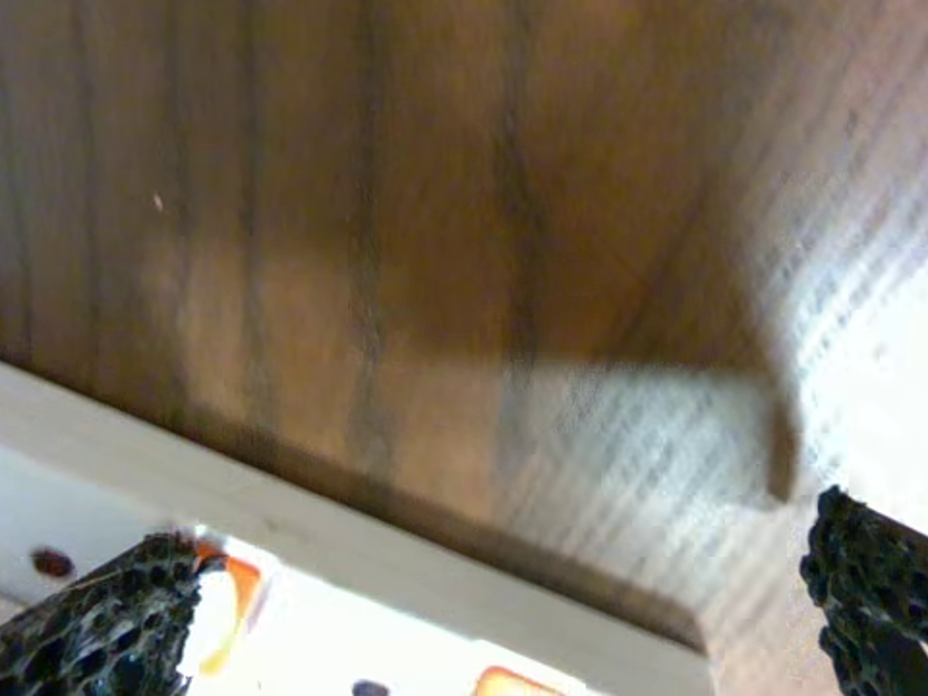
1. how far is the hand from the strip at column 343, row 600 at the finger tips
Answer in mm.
21mm
